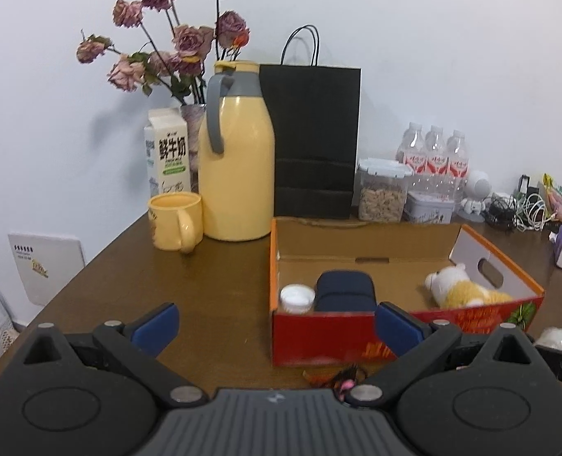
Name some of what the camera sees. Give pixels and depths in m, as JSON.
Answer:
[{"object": "open cardboard box", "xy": [321, 337], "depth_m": 0.259}, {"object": "dark navy pouch", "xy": [345, 289], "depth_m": 0.353}, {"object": "matte black paper bag", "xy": [314, 139], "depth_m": 0.606}, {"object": "fluffy yellow-and-white plush toy", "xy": [465, 287], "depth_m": 0.303}, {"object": "white round-lidded jar", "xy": [298, 298], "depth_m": 0.358}, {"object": "dark brown wooden table", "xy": [123, 283], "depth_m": 0.394}]

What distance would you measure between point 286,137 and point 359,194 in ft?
0.73

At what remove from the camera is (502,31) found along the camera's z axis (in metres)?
0.55

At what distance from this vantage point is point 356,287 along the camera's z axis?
356 mm

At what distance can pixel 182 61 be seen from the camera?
0.47 meters

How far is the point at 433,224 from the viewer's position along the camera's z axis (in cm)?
45.9

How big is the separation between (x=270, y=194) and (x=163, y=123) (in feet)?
0.83

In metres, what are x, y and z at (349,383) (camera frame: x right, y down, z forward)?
(0.057, 0.129, 0.227)

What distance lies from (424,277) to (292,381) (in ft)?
0.92

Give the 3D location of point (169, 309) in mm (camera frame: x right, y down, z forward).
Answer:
(-48, 35, 122)

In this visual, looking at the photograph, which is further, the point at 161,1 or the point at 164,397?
the point at 161,1

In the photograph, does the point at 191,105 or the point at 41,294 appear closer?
the point at 191,105

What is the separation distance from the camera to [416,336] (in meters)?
0.10

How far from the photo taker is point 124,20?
1.439 feet

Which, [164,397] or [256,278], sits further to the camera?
[256,278]

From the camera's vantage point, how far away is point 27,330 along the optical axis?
27.3cm

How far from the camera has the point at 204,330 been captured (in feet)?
1.05

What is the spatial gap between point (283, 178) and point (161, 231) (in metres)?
0.28
